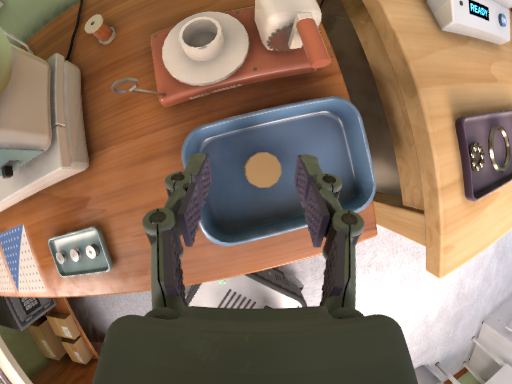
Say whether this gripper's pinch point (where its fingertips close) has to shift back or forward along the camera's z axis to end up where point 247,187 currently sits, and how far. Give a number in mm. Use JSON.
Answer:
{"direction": "forward", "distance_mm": 139}

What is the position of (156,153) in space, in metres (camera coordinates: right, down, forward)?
(-0.128, -0.050, 0.278)

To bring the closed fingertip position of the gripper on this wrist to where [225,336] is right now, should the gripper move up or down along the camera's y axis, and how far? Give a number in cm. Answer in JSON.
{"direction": "down", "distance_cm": 3.8}

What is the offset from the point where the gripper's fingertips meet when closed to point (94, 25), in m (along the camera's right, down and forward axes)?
(-0.227, -0.230, 0.072)

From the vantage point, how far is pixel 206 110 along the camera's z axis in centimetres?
27.4

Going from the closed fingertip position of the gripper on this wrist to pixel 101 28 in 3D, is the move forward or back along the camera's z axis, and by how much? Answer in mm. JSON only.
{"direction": "forward", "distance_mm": 85}

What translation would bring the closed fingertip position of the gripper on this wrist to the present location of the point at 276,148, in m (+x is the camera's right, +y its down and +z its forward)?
(0.026, -0.046, 0.135)

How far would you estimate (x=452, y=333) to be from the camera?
1.189m

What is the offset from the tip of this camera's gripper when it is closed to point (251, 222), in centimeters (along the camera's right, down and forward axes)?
(-0.4, 4.4, 14.3)

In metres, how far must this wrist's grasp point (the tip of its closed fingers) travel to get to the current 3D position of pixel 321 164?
0.163

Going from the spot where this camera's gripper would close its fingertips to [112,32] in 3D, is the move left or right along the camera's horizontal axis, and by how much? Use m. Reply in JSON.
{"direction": "left", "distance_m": 0.221}

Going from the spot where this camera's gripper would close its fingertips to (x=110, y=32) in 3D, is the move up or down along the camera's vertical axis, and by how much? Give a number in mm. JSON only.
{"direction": "up", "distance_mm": 238}

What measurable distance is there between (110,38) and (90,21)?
47 millimetres

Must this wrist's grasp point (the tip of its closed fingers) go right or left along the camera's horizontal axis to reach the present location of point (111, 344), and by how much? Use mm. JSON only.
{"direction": "left", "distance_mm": 31}

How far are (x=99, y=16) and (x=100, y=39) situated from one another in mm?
41

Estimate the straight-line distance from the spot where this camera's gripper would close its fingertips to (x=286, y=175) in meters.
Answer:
0.145

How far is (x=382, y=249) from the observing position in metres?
1.089

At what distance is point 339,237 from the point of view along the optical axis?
0.088 meters

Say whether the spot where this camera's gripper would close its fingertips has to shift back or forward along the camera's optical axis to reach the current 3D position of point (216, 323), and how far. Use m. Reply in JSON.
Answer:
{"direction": "back", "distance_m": 0.091}

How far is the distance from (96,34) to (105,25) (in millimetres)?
19
